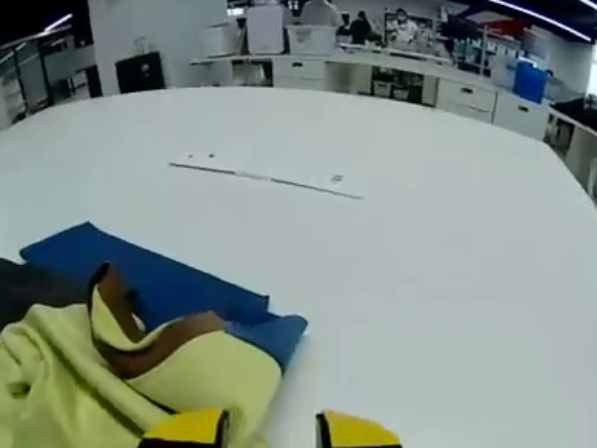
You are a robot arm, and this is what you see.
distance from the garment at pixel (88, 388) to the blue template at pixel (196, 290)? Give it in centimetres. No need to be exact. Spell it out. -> Twelve centimetres.
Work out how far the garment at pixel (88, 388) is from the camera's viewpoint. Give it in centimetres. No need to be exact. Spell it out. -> Fifteen centimetres.
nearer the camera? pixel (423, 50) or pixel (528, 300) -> Pixel (528, 300).
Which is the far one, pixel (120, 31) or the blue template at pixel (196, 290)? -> Pixel (120, 31).
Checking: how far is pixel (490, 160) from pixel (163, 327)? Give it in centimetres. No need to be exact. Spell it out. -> Sixty-one centimetres.
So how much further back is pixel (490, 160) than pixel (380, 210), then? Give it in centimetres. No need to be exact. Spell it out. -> Seventeen centimetres.
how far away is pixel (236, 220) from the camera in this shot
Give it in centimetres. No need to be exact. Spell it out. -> Thirty-four centimetres.
